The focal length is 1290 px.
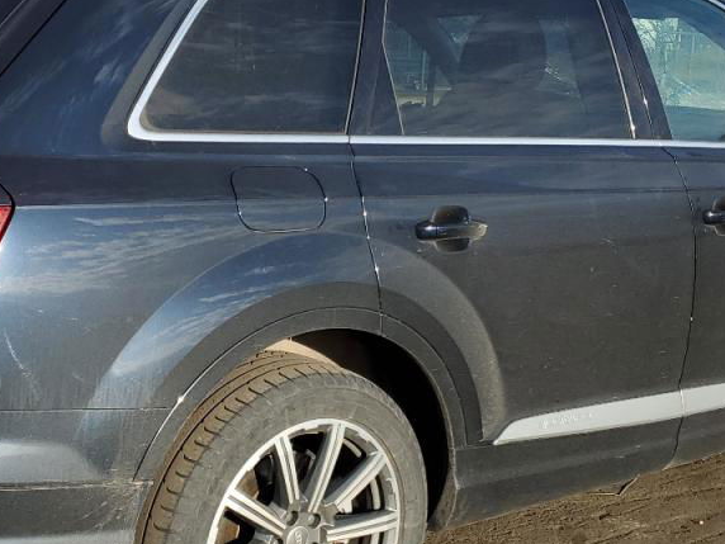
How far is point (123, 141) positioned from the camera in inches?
109

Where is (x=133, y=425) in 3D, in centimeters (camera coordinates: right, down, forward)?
(-48, 32, 271)

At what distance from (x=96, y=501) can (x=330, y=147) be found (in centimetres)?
102

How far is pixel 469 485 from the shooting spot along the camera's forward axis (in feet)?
11.4

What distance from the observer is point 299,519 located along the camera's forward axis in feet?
10.1

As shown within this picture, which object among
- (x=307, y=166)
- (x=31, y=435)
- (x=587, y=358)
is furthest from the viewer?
(x=587, y=358)

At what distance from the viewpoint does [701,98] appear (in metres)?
4.30

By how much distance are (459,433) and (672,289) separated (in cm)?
88

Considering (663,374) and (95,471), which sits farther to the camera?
(663,374)

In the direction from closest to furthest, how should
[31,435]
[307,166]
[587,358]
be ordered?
[31,435] < [307,166] < [587,358]

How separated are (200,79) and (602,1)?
1.53 m

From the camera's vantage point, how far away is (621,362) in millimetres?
3755

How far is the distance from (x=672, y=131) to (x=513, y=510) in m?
1.29

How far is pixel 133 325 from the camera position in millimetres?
2687

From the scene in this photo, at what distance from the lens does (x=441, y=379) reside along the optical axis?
3.30 metres

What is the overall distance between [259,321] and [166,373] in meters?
0.26

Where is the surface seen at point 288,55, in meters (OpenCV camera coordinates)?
(-0.18, -0.53, 3.15)

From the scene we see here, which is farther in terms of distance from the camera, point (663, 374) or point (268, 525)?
point (663, 374)

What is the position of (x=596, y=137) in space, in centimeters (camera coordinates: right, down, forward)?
(68, -39, 379)

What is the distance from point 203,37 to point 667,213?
5.17 ft

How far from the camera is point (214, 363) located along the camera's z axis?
2817mm

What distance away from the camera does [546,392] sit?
11.7 ft

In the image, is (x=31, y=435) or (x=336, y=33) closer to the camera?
(x=31, y=435)
